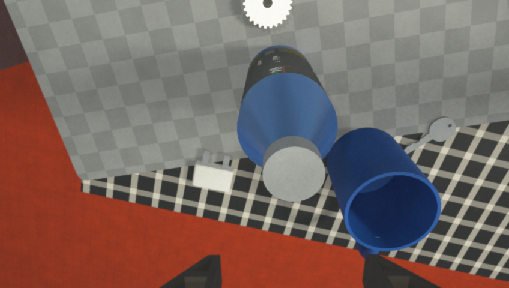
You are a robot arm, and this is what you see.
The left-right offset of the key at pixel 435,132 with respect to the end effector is 16.8 centimetres right.
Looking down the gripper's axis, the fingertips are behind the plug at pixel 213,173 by 23.8 centimetres.
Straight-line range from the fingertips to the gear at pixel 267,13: 24.6 centimetres.
